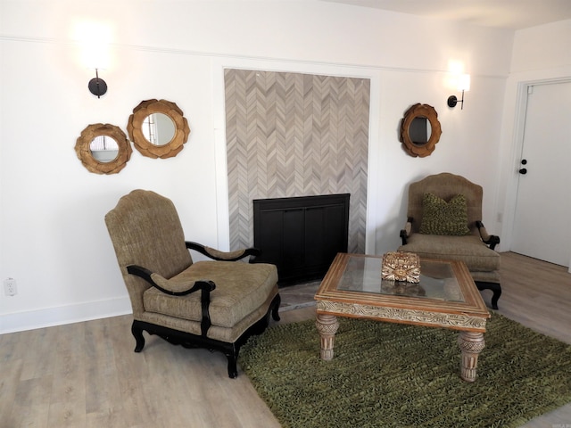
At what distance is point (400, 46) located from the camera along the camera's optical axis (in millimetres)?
3947

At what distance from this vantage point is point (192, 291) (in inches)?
94.0

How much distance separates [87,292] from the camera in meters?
3.18

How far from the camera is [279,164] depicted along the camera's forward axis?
144 inches

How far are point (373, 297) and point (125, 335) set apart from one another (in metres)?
1.81

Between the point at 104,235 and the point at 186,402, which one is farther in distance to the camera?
the point at 104,235

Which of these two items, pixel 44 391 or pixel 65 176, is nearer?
pixel 44 391

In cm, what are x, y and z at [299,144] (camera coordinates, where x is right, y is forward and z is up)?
(13, 373, 65)

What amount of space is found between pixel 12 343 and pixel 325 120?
3.05m

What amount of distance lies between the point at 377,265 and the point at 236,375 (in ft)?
4.10

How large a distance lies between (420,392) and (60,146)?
9.47ft

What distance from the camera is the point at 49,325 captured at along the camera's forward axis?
3.07 meters

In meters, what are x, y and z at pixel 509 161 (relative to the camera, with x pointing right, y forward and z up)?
(2.59, 4.67, 0.60)

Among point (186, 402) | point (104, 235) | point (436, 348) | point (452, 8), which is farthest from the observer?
point (452, 8)

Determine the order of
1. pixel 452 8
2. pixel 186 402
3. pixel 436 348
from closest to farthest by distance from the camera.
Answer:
pixel 186 402 < pixel 436 348 < pixel 452 8

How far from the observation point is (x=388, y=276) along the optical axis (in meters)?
2.64

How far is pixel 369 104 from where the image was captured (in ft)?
13.0

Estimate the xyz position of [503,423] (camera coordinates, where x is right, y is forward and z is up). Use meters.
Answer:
(1.06, 1.97, -1.02)

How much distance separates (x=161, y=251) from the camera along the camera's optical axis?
2.85 m

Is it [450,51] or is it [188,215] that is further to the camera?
[450,51]

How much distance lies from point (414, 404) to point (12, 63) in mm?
3299

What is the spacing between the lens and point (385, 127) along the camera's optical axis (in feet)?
13.4

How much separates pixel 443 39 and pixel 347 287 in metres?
3.03
